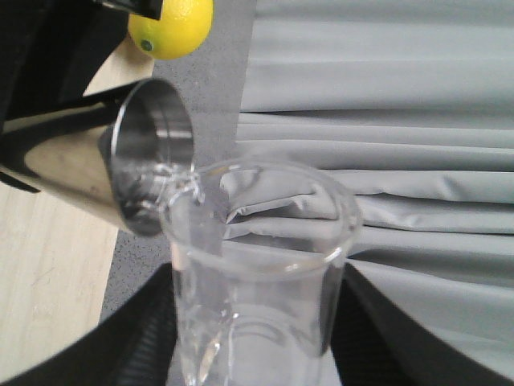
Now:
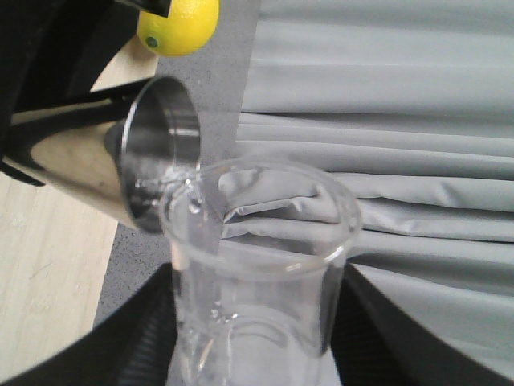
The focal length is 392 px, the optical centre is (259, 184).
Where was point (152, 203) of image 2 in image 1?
[147, 205]
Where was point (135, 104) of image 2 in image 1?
[123, 107]
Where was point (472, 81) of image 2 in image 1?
[471, 74]
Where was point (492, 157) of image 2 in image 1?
[494, 149]
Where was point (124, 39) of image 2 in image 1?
[115, 43]
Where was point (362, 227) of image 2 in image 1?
[364, 224]
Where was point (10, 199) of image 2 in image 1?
[10, 207]
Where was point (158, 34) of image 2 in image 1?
[152, 37]
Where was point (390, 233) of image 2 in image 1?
[393, 229]
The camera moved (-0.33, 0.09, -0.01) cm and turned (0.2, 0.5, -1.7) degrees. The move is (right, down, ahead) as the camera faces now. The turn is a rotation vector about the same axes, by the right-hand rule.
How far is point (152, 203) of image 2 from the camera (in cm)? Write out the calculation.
Match in image 1: (147, 205)
Lens distortion: small
Without the rotation = (147, 205) rotated by (-0.2, -0.5, 1.7) degrees = (143, 203)
Disparity in x = 143 - 152 = -9 px, too small to triangulate
Depth by eye ≈ 12.2 cm
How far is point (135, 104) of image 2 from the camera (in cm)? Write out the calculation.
Match in image 1: (123, 107)
Lens distortion: small
Without the rotation = (123, 107) rotated by (-0.2, -0.5, 1.7) degrees = (122, 104)
Disparity in x = 122 - 135 = -13 px
Pixels from centre = 122 - 259 = -137 px
Depth = (focal length * move right - pixels from centre * move ahead) / disparity = (392 * (-0.33) - (-137) * (-0.01)) / (-13) = (-129.36 - 1.37) / (-13) = -130.73 / (-13) = 10.1 cm
